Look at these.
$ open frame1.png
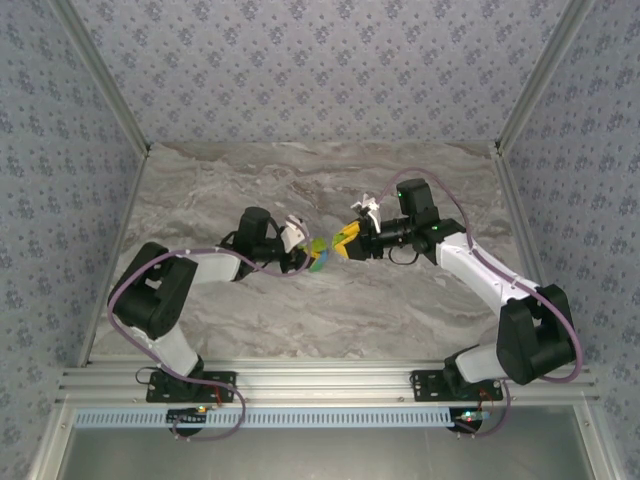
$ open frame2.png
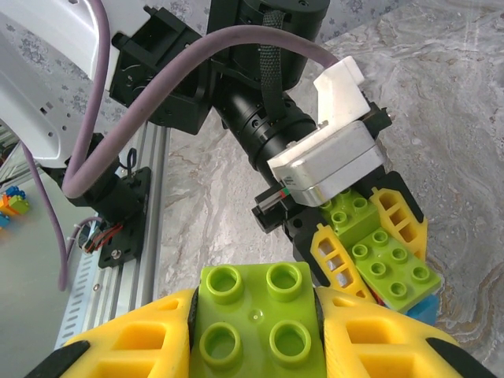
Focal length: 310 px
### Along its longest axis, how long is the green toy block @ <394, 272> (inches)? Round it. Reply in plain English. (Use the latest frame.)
From one end to the other, the green toy block @ <394, 272> is roughly 2 inches.

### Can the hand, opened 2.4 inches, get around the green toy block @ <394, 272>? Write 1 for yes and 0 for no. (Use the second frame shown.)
1

